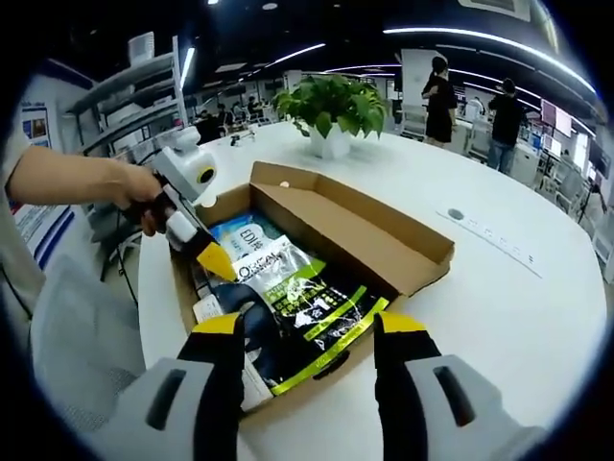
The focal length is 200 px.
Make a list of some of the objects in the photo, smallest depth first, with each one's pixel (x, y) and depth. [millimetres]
black green snack bag: [318, 310], 160 mm
cardboard box: [396, 255], 221 mm
green potted plant: [329, 109], 517 mm
gray mesh chair: [414, 117], 2508 mm

